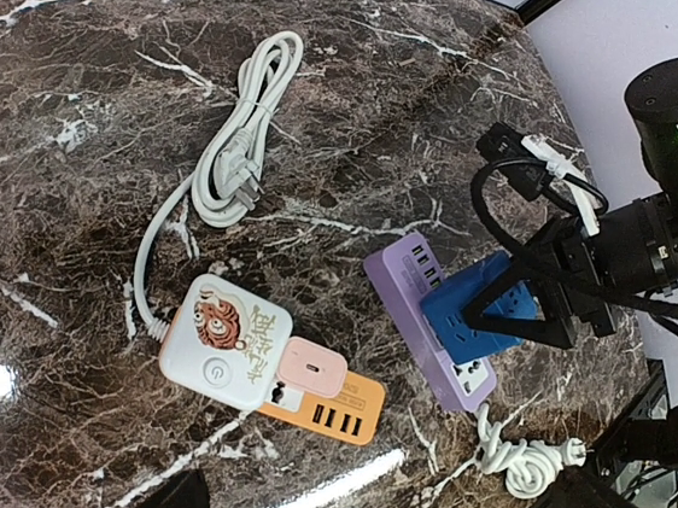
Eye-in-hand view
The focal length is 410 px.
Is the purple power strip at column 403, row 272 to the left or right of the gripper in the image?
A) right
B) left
A)
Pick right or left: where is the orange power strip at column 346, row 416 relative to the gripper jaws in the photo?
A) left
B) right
A)
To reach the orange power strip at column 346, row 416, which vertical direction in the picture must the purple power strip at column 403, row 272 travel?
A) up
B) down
B)
